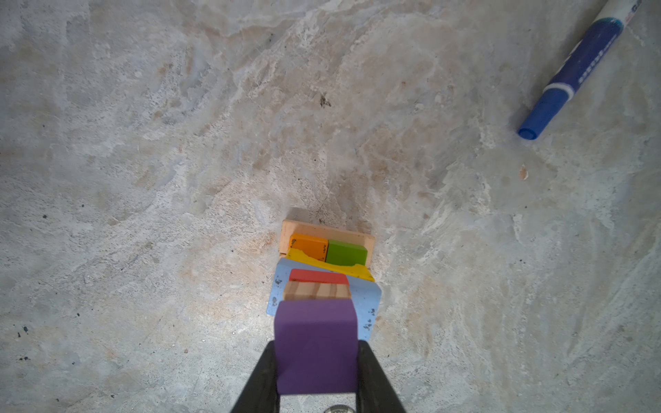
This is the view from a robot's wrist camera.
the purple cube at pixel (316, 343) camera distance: 0.082m.
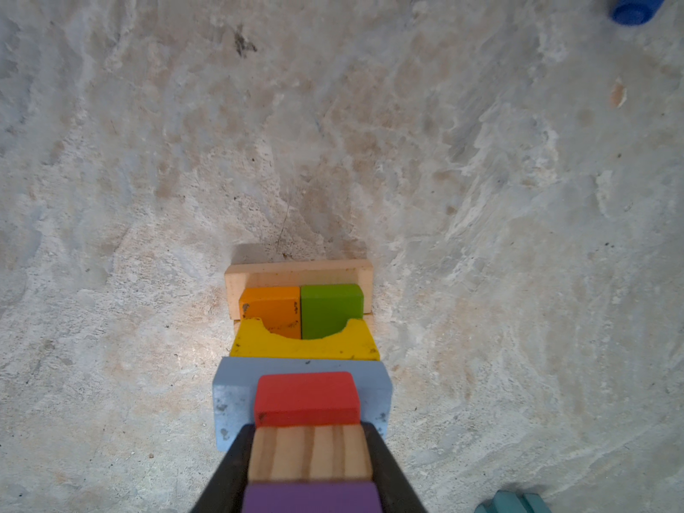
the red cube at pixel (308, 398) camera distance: 0.079m.
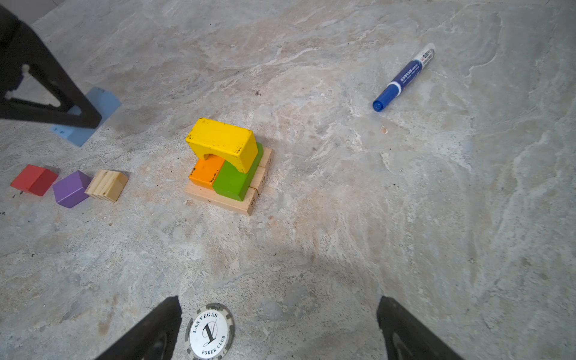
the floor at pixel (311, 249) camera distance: 0.192m.
